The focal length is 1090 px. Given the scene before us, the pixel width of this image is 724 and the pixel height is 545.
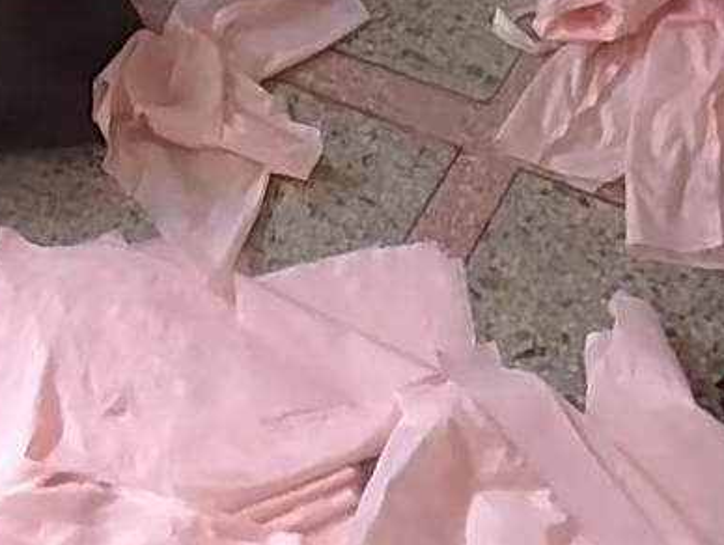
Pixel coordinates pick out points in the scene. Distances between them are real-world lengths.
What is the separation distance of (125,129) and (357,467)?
17.53 inches

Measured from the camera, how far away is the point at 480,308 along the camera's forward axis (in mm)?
1042

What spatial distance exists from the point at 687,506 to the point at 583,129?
17.25 inches

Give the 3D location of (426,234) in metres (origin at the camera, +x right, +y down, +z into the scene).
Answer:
(0.065, -0.039, 1.093)

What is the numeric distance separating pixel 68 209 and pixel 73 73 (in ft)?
0.480

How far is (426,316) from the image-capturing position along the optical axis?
40.78 inches

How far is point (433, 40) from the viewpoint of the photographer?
1.242 m

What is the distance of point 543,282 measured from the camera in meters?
1.054

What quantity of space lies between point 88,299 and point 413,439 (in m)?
0.352

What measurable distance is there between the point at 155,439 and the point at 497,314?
1.107 feet

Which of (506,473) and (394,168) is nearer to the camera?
(506,473)

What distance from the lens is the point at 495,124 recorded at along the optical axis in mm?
1158

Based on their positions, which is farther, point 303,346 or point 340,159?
point 340,159

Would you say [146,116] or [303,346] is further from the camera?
[146,116]

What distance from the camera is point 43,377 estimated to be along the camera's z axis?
1002mm

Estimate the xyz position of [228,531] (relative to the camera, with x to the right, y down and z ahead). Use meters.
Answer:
(-0.111, 0.215, 0.910)

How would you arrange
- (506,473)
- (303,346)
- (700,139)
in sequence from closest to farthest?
(506,473) < (303,346) < (700,139)

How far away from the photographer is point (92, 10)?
3.733ft

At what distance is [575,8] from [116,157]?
52.5 cm

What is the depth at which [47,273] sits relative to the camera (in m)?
1.077

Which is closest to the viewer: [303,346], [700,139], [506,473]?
[506,473]

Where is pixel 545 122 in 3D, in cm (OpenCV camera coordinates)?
(19.6, -16.0, 115.1)

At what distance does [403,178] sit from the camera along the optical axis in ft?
3.716
